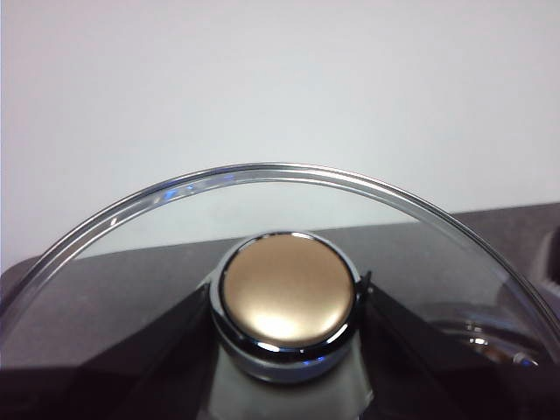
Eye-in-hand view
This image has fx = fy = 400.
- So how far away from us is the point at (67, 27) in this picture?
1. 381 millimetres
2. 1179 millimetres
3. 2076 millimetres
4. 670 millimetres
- 4
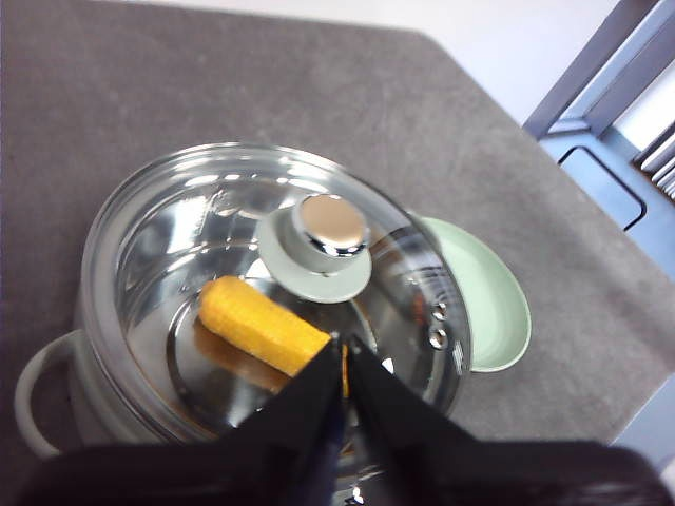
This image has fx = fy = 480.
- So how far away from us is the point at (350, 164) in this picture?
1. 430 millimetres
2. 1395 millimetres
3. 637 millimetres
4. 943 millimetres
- 3
